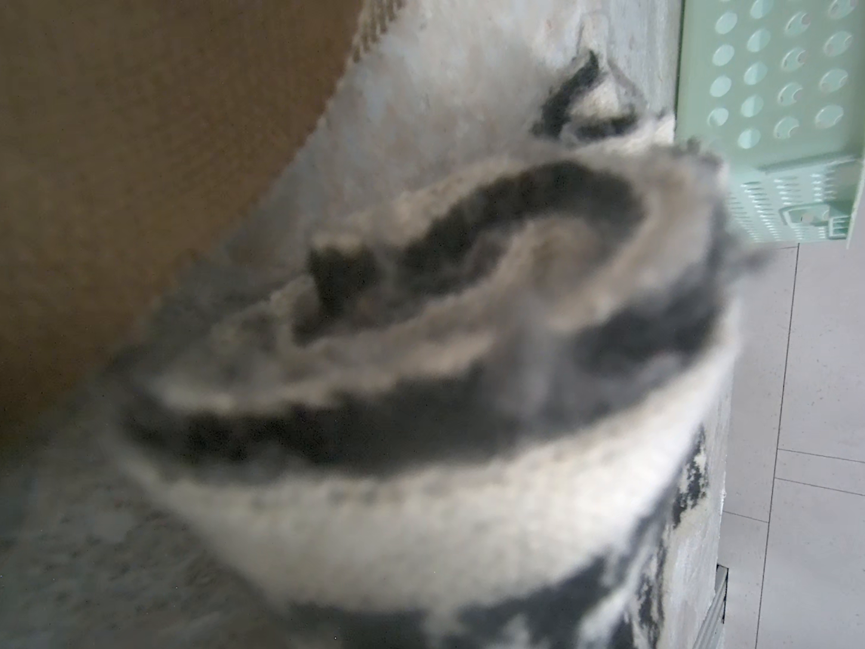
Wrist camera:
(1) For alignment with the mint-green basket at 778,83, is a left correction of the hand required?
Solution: no
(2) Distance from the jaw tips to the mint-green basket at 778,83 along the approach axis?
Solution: 17.4 cm
